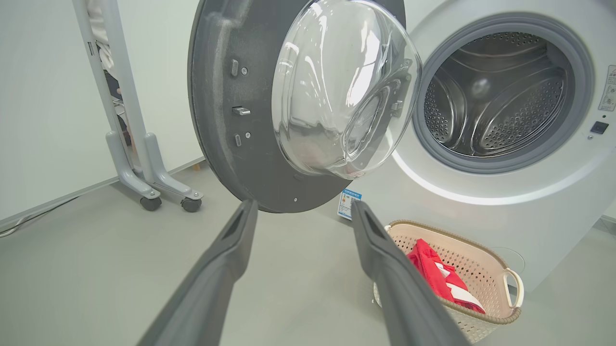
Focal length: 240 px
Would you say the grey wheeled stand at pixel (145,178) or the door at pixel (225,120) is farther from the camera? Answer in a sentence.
Of the pair the grey wheeled stand at pixel (145,178) and the door at pixel (225,120), the one farther out is the grey wheeled stand.
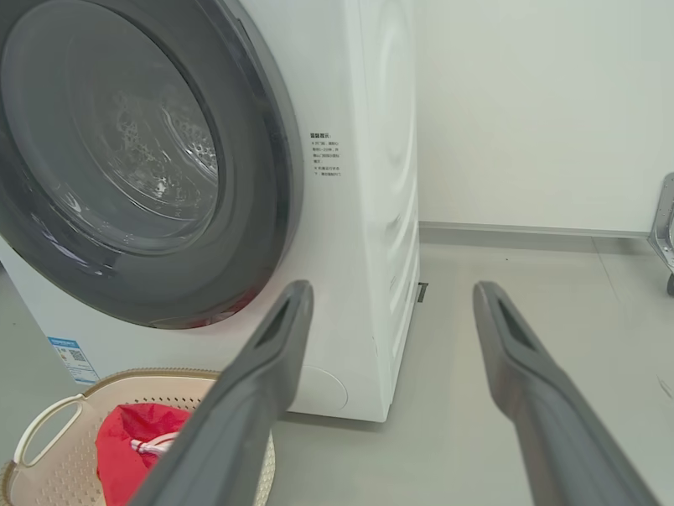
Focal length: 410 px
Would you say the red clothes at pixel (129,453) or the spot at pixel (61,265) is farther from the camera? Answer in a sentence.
Of the pair the red clothes at pixel (129,453) and the spot at pixel (61,265), the one farther out is the spot at pixel (61,265).
